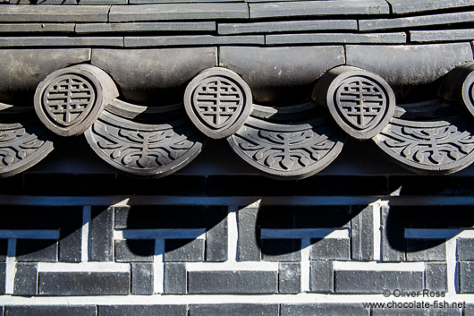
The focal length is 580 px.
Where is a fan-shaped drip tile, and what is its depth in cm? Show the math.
Pixel: (144, 145)
Edge pixels: (86, 138), (199, 150)
Size in the image = √((199 − 86)² + (150 − 138)²) = 114 px
True size ≈ 24.5 cm
Depth = focal length × true size / size in the image = 580 × 24.5 / 114 = 124.6 cm
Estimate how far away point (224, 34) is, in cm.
134.3
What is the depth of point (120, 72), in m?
1.323
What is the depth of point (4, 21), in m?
1.366
